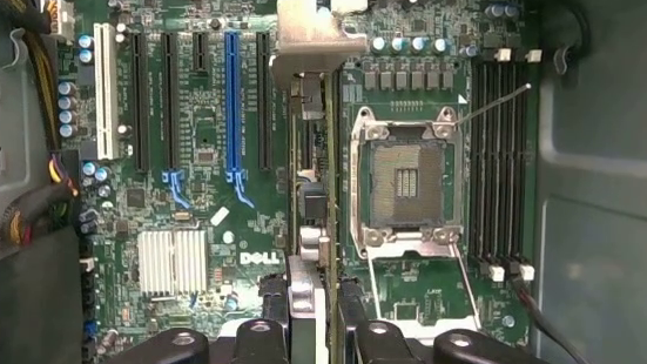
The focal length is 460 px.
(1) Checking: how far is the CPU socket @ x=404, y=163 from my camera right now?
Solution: Approximately 31.0 cm.
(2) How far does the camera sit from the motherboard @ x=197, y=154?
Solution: Approximately 30.7 cm.
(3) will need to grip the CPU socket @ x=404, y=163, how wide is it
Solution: Approximately 7.6 cm.
